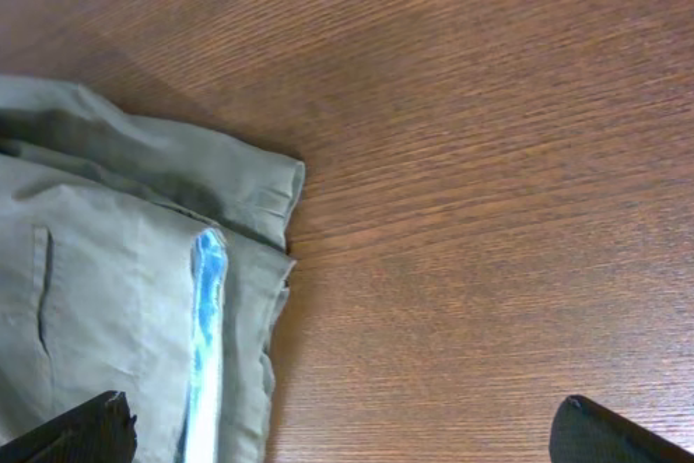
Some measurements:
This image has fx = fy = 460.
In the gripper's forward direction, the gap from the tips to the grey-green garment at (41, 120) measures 206 millimetres.
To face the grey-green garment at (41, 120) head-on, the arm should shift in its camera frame up.
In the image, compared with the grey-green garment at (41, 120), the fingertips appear lower.
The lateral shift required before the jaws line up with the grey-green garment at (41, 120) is 184 millimetres left.
